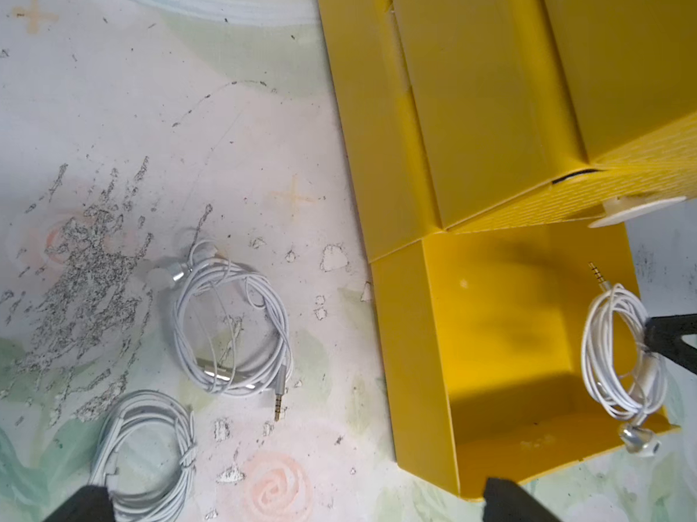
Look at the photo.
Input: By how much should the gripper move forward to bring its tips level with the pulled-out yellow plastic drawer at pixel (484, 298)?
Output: Something like 0.20 m.
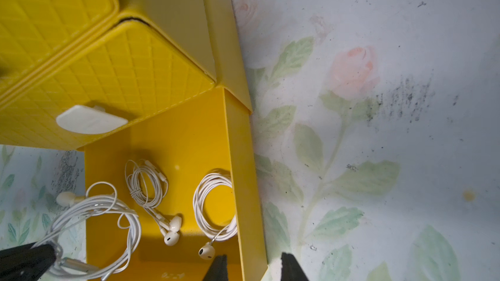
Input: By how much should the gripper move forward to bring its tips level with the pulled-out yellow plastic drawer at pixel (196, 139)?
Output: Something like 0.16 m.
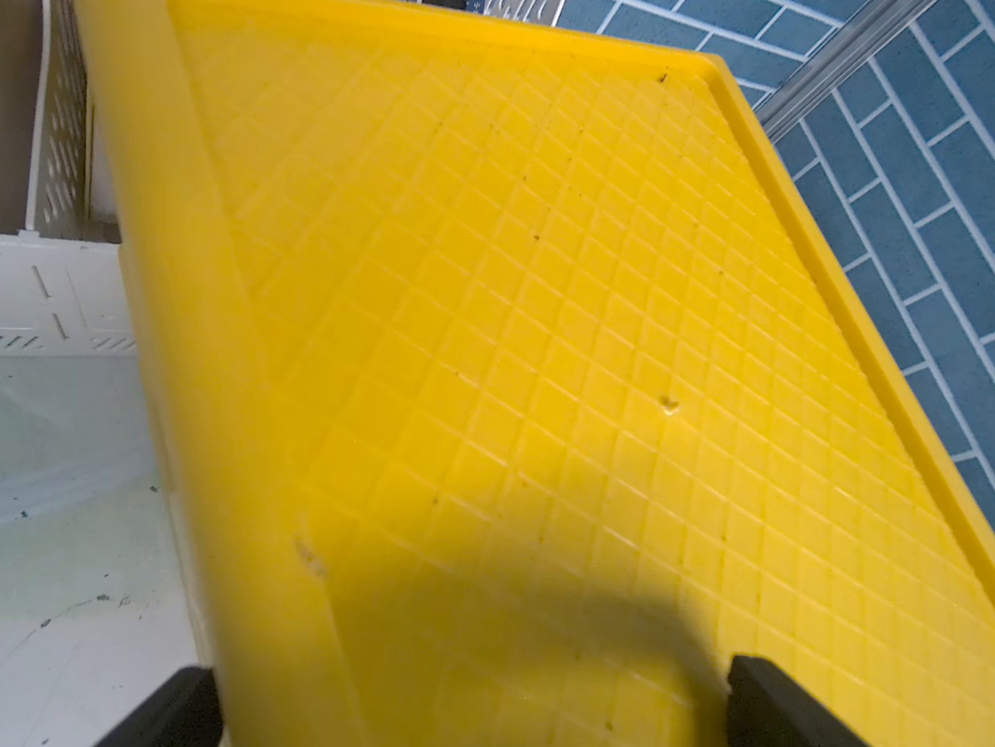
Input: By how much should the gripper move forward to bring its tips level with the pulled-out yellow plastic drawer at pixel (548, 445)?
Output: Something like 0.02 m.
